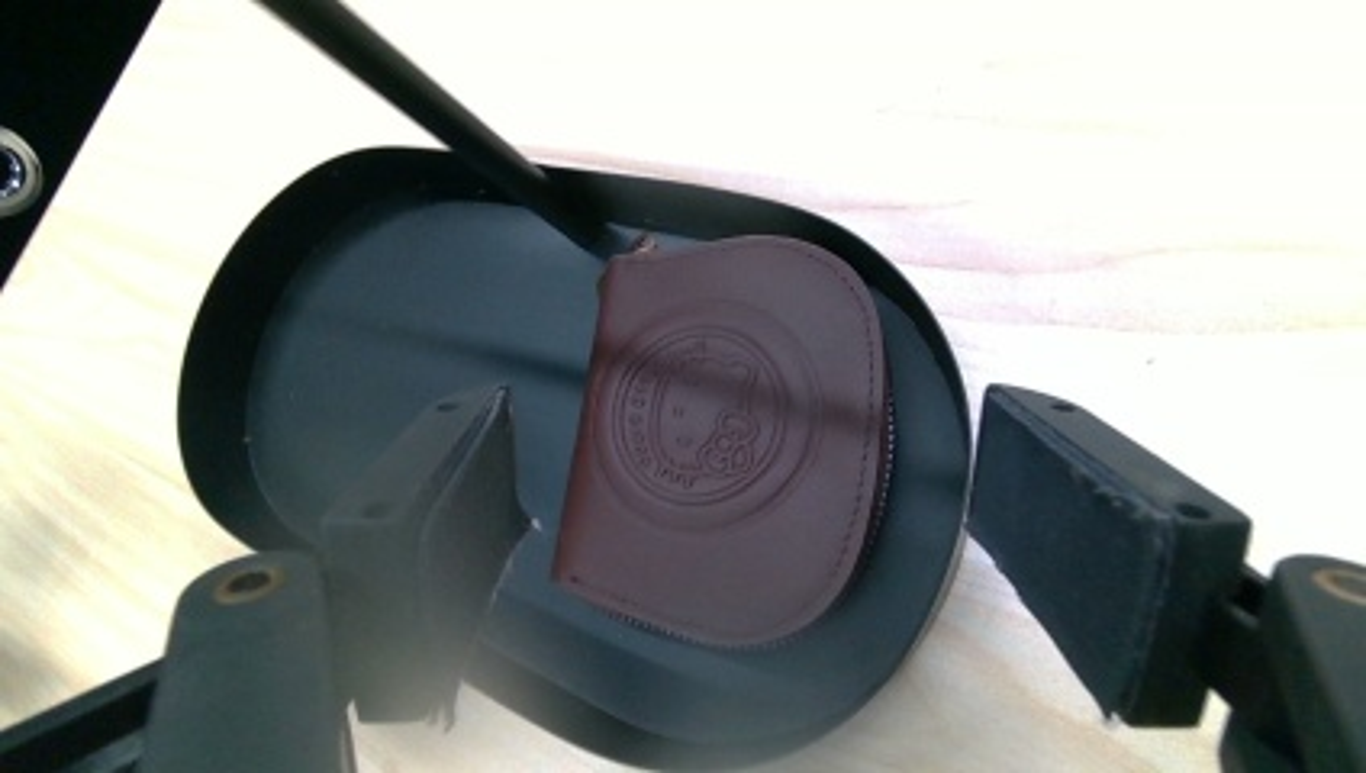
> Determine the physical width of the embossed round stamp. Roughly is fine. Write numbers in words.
Forty-six millimetres
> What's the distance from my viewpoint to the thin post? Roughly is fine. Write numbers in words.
One hundred seventy-three millimetres
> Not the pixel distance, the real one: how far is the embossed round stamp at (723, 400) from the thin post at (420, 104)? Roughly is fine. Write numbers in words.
One hundred six millimetres
